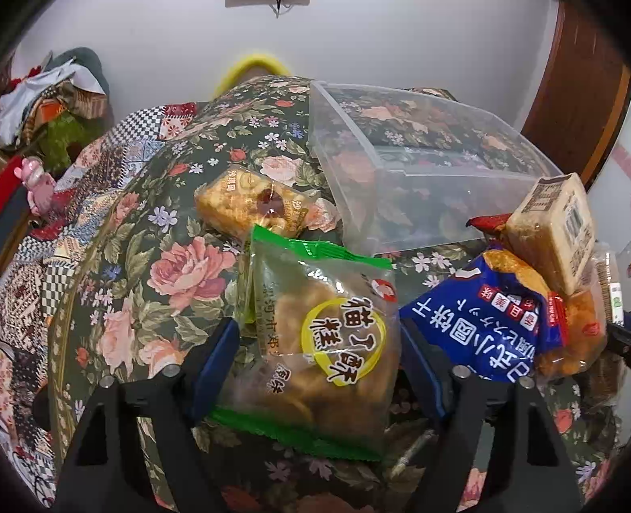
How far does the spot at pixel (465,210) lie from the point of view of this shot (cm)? 13.9
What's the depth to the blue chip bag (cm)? 8.6
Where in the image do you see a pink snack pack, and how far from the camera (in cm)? not in frame
